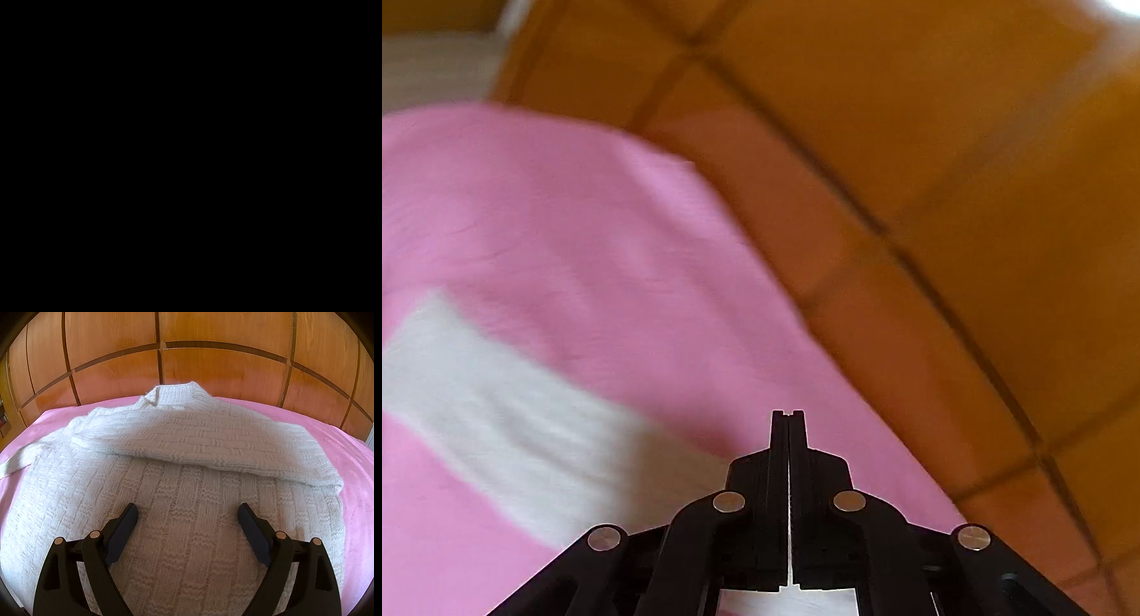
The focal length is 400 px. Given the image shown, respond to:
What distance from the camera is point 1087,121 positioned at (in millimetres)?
266

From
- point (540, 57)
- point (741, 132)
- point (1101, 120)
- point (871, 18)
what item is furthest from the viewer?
point (540, 57)

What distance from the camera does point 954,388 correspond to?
0.436m

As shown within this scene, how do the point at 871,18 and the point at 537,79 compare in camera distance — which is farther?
the point at 537,79

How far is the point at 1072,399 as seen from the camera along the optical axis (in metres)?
0.365

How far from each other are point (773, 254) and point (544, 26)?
62.7cm

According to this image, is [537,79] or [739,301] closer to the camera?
[739,301]

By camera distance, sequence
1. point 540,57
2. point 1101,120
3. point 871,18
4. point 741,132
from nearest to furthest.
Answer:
point 1101,120 < point 871,18 < point 741,132 < point 540,57

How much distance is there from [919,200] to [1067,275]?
0.184 metres

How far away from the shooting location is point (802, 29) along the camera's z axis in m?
0.371

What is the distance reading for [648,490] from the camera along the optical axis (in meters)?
0.228

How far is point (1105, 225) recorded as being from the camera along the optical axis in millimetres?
291

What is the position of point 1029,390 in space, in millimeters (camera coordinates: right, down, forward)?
(319, 96, 392)

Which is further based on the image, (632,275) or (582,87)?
(582,87)

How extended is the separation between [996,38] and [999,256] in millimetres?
238

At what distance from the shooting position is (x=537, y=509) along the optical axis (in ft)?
0.569

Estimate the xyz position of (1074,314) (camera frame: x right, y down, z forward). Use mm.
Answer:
(342, 3, 339)

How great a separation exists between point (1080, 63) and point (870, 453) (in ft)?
1.622

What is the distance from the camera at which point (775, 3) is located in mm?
370

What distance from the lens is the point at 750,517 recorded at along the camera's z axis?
0.253 ft

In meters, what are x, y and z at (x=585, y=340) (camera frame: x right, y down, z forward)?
(-0.125, 0.022, 0.263)

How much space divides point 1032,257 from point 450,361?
50.2 cm

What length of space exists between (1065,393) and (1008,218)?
226 mm
